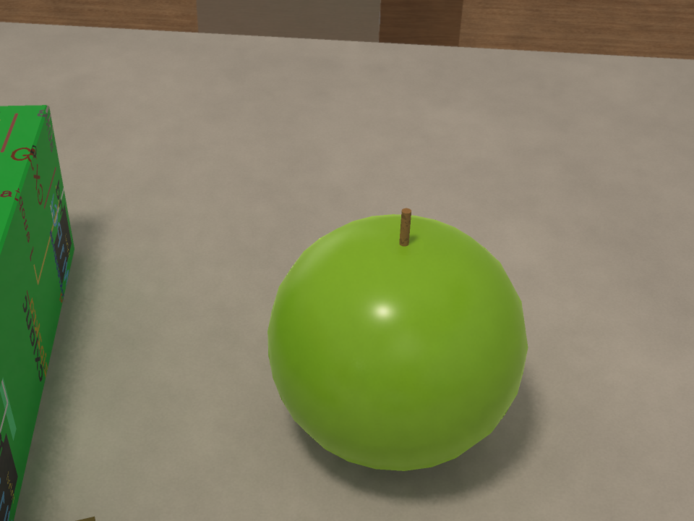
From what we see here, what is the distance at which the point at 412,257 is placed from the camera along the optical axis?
24.0 cm

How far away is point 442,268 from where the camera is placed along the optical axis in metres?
0.239

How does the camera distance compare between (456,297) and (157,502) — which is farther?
(157,502)

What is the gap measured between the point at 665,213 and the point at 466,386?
0.185 meters

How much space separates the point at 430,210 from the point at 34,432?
6.92 inches

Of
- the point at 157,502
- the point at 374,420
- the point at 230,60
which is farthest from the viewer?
the point at 230,60

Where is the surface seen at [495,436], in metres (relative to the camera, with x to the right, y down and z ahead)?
(0.044, 0.052, 0.281)

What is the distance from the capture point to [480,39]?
7.176ft

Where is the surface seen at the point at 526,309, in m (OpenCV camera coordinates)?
(0.063, 0.017, 0.330)

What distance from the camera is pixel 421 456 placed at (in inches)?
9.58

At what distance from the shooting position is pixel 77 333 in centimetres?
31.3

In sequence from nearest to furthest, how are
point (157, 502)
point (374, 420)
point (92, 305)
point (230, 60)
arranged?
point (374, 420)
point (157, 502)
point (92, 305)
point (230, 60)

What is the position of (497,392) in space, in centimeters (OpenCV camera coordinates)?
(3.9, 3.4, 24.1)

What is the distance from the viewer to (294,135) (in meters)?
0.425

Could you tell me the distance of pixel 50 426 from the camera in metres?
0.279

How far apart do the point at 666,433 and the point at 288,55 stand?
0.960 ft

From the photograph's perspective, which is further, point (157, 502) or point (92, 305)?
point (92, 305)

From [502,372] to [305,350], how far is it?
0.166 ft

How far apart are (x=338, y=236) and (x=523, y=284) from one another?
11.0 centimetres

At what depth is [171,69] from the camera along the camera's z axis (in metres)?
0.476

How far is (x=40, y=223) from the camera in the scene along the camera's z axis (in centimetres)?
29.5
